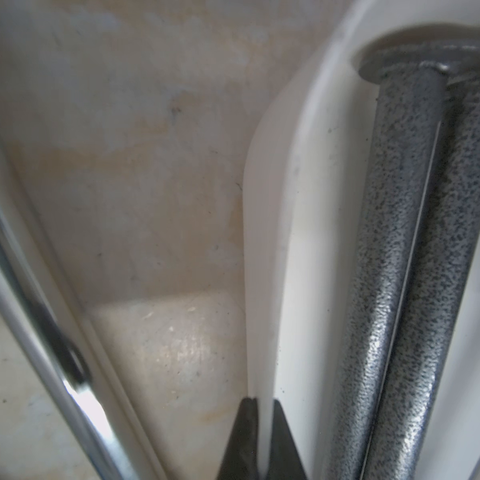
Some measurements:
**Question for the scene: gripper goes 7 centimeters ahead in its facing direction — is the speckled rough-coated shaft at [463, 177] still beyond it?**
No

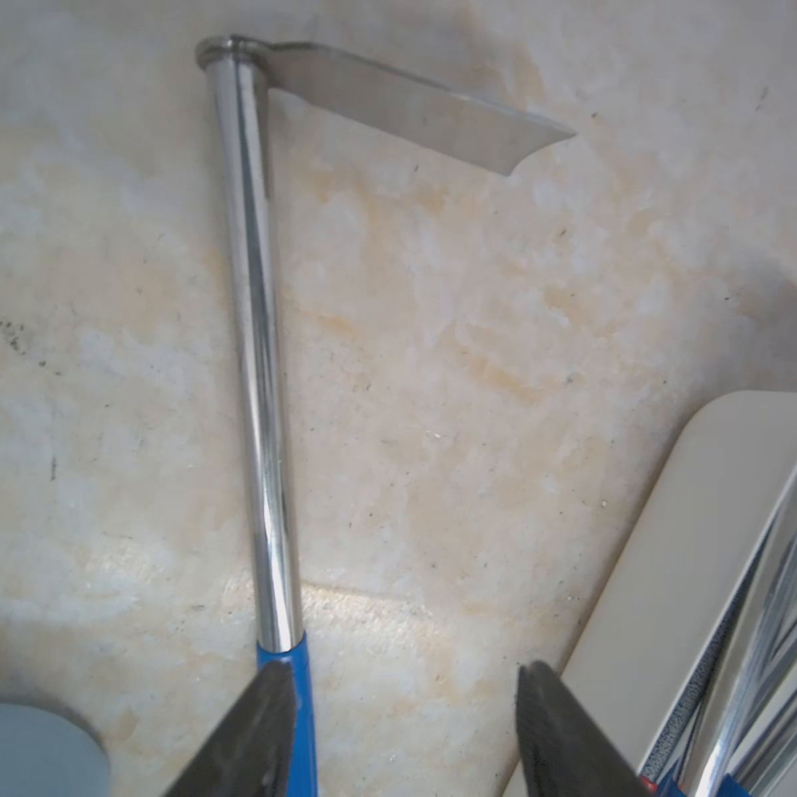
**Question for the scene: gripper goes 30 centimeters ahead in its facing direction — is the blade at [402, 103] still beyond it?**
No

